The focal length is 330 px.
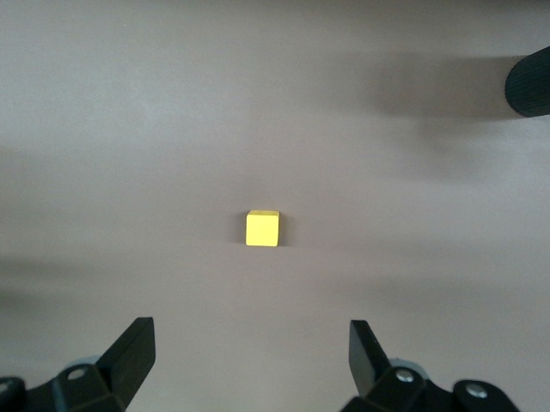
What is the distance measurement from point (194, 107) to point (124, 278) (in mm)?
329

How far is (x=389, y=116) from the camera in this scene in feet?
1.766

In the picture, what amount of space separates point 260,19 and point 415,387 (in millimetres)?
558

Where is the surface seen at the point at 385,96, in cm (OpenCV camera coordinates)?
(17.5, -17.9, 53.4)

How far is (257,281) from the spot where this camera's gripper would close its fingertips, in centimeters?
43.1

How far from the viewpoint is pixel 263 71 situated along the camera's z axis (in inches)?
21.13

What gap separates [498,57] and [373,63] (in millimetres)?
195

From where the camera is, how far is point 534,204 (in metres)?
0.549

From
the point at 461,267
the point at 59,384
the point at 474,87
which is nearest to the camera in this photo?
the point at 59,384

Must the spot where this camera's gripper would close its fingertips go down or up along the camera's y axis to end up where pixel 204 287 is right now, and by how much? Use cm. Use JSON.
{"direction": "down", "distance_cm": 8.3}

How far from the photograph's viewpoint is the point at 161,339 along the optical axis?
611 mm

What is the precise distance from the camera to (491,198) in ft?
1.806

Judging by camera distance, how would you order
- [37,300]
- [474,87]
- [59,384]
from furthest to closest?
[37,300]
[474,87]
[59,384]

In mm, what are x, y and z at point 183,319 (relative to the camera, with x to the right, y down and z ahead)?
(-171, 205, 604)

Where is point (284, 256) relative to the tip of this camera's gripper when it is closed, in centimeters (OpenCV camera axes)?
(2.4, 2.5, 41.5)

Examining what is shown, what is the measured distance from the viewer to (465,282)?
0.573 meters

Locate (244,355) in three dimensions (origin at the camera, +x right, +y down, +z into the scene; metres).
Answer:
(-0.060, 0.273, 0.609)

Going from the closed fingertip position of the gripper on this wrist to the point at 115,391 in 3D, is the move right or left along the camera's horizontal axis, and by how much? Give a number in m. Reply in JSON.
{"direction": "left", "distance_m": 0.046}

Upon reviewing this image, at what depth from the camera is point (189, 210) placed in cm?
57.4

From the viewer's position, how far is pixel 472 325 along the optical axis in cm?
58.3

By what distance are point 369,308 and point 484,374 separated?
0.246 meters

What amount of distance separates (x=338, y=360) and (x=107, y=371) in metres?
0.565

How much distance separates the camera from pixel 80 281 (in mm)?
601

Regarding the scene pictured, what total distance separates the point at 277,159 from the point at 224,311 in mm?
287

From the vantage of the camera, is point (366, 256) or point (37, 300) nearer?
point (366, 256)

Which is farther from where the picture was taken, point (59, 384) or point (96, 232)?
point (96, 232)

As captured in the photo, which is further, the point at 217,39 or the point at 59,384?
the point at 217,39
